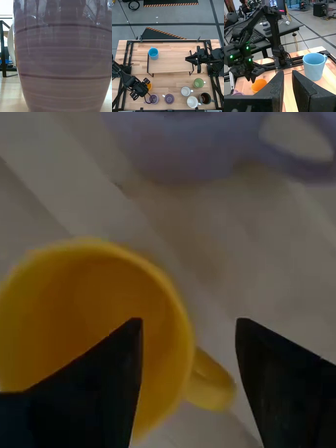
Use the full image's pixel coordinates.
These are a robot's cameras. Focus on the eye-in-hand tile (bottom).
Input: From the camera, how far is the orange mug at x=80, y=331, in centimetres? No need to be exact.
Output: 20 cm
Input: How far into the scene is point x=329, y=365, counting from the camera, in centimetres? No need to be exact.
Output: 7 cm
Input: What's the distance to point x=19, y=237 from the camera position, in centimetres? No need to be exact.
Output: 22 cm
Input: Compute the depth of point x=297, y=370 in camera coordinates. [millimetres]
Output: 69 mm
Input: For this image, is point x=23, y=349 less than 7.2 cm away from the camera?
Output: No
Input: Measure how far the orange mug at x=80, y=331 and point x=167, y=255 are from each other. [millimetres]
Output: 77 mm
